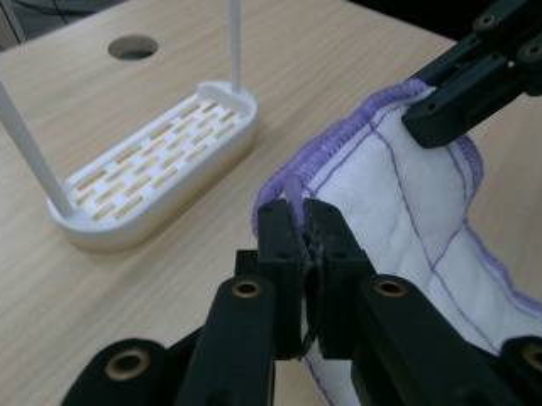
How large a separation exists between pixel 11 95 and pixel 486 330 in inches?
15.44

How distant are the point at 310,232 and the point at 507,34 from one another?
0.129m

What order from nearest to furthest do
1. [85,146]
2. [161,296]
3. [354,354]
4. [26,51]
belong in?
[354,354] < [161,296] < [85,146] < [26,51]

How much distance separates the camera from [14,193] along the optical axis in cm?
24.7

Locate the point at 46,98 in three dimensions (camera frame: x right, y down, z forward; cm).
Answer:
(-19.2, -8.9, 31.0)

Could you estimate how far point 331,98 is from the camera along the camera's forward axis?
336 millimetres

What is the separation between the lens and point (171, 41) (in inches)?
14.96

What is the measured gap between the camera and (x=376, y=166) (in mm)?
140

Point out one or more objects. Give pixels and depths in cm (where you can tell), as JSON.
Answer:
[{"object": "cloth", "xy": [417, 210]}, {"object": "rack", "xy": [153, 164], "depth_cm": 25.6}]

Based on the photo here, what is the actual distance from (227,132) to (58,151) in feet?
0.426

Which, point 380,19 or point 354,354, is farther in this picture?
point 380,19

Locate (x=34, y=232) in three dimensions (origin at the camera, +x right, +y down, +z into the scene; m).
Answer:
(-0.150, 0.019, 0.230)

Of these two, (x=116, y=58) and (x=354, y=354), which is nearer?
(x=354, y=354)

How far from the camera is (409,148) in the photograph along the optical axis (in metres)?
0.155

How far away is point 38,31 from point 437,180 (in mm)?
1841

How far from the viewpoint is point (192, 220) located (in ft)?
0.799

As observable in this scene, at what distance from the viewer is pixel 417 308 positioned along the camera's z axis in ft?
0.206

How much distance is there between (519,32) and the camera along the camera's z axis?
150mm
